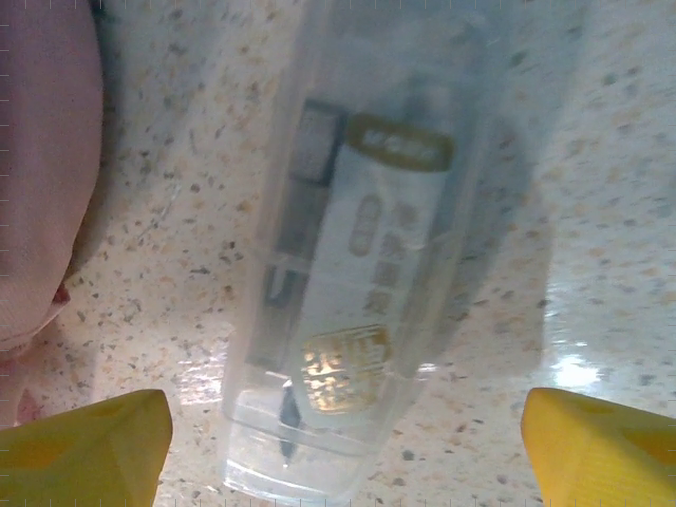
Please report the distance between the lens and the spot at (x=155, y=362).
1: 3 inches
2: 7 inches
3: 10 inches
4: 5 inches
4
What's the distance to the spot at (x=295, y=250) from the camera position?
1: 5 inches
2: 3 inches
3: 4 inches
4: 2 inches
3
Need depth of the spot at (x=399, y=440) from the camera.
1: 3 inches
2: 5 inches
2
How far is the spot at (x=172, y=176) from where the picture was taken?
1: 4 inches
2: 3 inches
1
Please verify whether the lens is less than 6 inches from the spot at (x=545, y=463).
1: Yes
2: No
1
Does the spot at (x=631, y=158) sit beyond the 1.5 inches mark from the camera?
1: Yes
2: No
1
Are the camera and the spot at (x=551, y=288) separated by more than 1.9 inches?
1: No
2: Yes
2
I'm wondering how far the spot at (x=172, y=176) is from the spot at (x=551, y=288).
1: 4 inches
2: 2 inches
1
